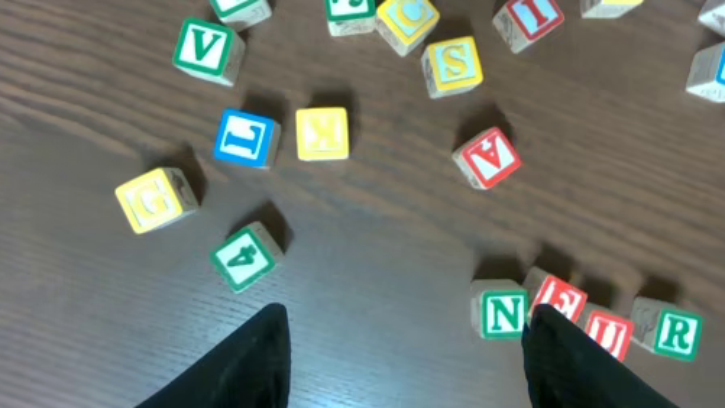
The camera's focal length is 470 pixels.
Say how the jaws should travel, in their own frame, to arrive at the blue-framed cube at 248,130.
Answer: Left 92 mm, down 32 mm and forward 189 mm
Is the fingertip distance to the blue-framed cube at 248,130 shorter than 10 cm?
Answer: Nope
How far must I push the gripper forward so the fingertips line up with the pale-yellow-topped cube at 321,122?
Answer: 195 mm
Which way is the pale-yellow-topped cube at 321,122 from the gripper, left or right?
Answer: Left
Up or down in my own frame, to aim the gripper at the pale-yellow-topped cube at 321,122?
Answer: Down
